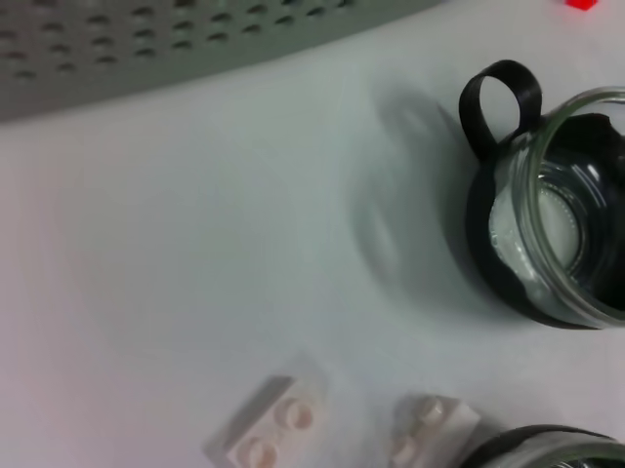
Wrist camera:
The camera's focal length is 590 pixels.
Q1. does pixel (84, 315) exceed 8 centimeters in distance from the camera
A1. yep

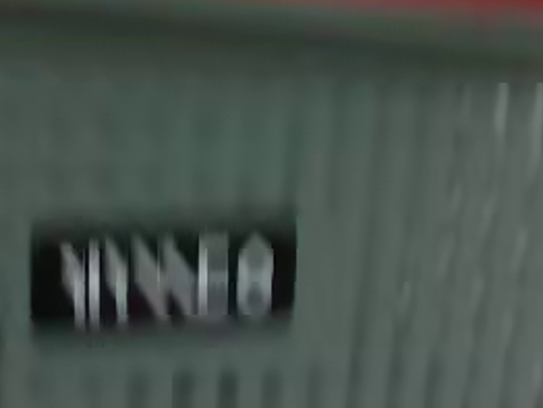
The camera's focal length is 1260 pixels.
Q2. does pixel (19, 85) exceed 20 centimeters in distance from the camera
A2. yep

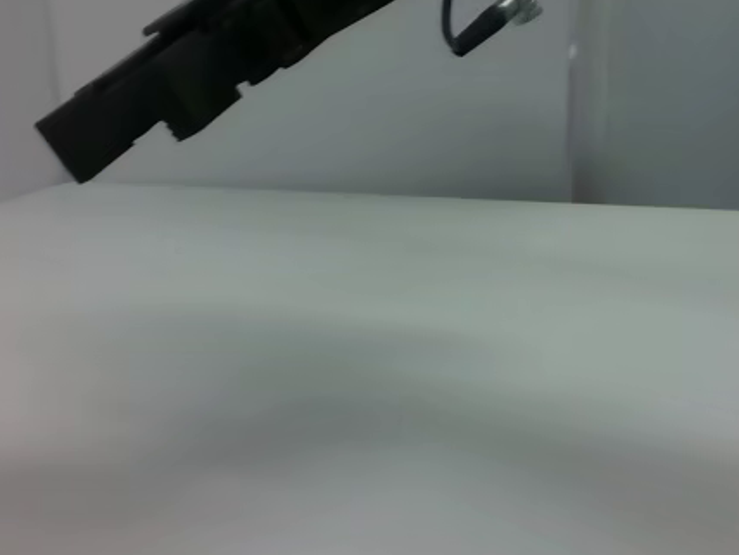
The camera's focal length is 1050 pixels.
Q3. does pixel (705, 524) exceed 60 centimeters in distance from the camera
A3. nope

